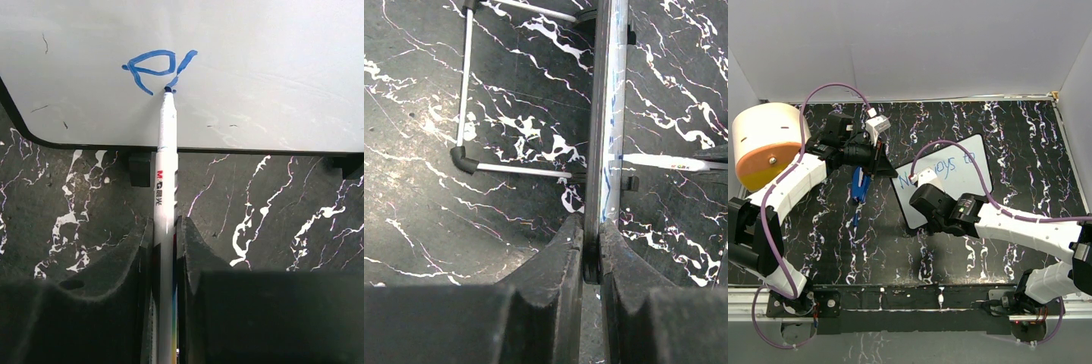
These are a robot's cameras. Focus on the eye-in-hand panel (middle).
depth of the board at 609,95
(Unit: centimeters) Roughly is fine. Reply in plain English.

The camera is separated from the board at 609,95 by 14 centimeters.

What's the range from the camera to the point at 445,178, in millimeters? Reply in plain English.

The camera is separated from the point at 445,178 by 294 millimeters.

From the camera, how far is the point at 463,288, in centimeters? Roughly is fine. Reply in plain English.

The estimated depth of the point at 463,288 from the camera is 4 centimeters.

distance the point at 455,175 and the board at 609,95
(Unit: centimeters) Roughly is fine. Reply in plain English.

Measured in 3D, the distance from the point at 455,175 to the board at 609,95 is 19 centimeters.

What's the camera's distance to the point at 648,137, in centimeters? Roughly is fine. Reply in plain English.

In this image, the depth of the point at 648,137 is roughly 38 centimeters.

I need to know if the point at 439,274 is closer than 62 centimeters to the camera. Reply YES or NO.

YES.

